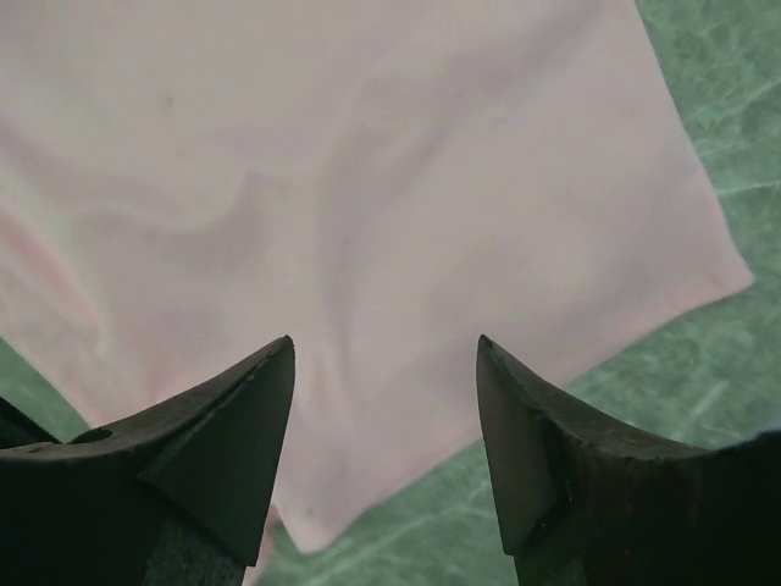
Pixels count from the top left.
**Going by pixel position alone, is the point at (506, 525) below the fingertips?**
yes

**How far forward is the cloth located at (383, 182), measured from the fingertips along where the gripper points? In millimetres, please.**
~139 mm

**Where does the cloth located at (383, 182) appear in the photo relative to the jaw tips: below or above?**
above

